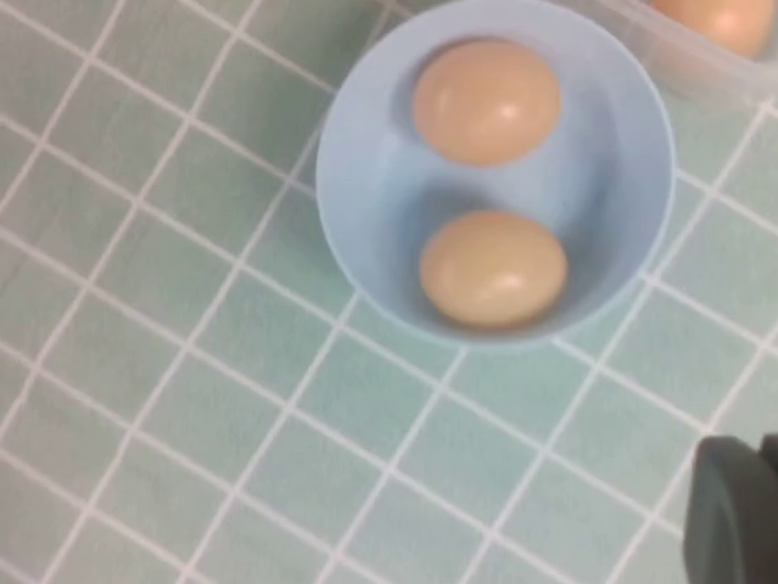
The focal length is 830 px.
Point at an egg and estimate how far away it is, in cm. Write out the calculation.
Pixel: (488, 99)
Endpoints: (413, 103), (561, 103)
Apparent size = 561 − 413 = 148 px
Physical size ≈ 5.2 cm
Depth = focal length × physical size ÷ apparent size = 830 × 5.2 ÷ 148 = 29.2 cm
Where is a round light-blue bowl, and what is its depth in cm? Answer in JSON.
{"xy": [598, 182], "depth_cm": 32.0}
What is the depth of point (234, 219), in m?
0.34
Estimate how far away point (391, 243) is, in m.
0.32
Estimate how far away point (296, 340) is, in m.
0.34
